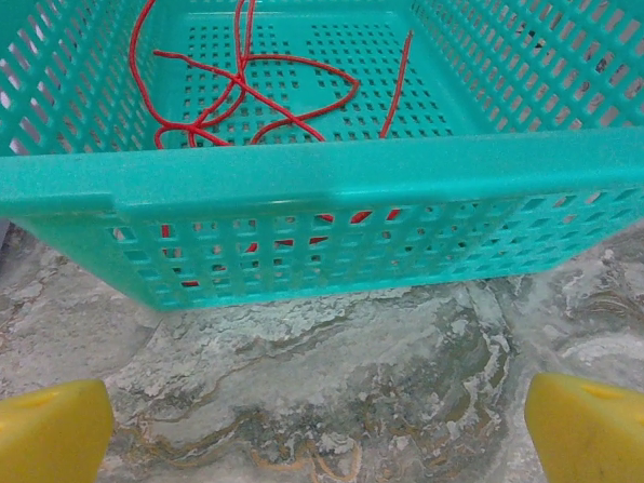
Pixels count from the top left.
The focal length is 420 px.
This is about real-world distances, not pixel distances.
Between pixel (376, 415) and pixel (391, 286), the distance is 5 centimetres.
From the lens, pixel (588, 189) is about 9 centimetres away.
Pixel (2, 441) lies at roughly 7 centimetres from the camera.
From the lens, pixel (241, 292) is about 16 centimetres away.
